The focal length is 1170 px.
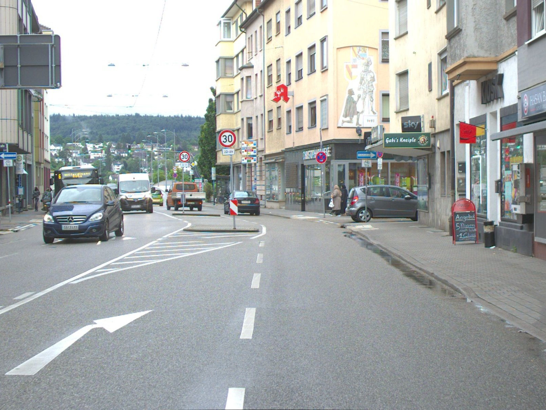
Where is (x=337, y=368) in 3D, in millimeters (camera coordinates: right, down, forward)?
(548, 1379, 9927)

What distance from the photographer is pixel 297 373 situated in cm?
968

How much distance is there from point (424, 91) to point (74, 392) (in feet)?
112

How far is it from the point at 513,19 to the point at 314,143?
42.3m

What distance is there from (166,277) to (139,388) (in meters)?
10.4

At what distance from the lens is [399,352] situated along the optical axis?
36.1ft

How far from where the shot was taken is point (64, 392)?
8.66 metres

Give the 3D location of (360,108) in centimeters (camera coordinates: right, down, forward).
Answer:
(448, -490, 6002)

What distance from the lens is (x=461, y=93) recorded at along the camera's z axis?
34.2m

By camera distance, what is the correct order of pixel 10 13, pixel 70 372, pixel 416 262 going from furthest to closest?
pixel 10 13 > pixel 416 262 > pixel 70 372

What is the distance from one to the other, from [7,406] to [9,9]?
4907 centimetres

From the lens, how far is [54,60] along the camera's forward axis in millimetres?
39181

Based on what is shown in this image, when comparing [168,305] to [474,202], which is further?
[474,202]

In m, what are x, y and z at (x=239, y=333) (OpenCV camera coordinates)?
(-0.35, 1.33, 12.18)

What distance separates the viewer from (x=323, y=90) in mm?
65225

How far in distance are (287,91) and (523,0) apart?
151ft

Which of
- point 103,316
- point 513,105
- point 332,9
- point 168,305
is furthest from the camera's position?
point 332,9

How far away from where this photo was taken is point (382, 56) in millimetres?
60168

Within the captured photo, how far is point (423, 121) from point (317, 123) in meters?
28.9

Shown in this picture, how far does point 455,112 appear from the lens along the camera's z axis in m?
36.1

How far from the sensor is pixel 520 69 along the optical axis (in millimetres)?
25709

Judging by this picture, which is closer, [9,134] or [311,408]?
[311,408]

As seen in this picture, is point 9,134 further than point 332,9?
No
